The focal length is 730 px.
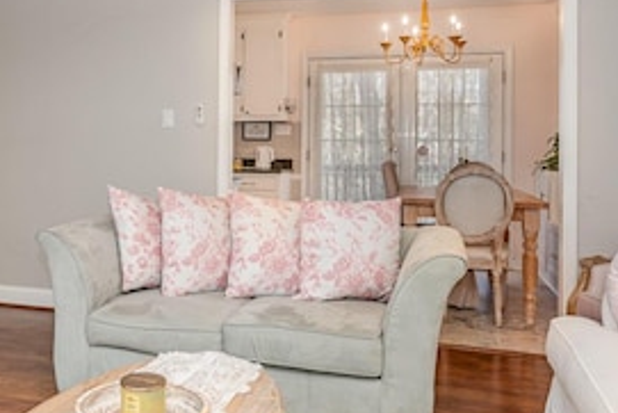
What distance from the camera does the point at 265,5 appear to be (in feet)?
17.8

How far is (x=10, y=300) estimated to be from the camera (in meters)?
5.03

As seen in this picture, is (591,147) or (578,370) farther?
(591,147)

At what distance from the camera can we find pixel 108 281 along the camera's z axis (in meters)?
3.25

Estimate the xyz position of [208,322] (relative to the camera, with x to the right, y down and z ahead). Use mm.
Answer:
(-419, 465, 3001)

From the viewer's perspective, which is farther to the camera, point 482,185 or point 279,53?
point 279,53

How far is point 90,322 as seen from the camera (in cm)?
306

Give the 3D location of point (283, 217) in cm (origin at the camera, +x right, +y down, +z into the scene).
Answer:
(-13, 4, 344)

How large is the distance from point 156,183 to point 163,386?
3227mm

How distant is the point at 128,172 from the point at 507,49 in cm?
398

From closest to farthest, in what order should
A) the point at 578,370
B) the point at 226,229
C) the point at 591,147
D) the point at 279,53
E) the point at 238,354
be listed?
the point at 578,370 → the point at 238,354 → the point at 226,229 → the point at 591,147 → the point at 279,53

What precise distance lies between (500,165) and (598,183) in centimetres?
288

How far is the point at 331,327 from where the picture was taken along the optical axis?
290 centimetres

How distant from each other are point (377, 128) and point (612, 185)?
3247 mm

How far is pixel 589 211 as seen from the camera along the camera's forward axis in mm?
4367

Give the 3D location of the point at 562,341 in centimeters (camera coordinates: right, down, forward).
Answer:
(80, 43, 265)

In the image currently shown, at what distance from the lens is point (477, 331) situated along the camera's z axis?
4.77 metres

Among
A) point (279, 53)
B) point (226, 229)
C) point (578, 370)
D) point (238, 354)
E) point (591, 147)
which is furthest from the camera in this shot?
point (279, 53)

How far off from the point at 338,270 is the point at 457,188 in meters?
1.71

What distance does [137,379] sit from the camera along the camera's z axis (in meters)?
1.70

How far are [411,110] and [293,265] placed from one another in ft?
14.0

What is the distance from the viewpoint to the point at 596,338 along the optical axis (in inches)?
100

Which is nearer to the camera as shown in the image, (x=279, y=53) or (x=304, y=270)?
(x=304, y=270)
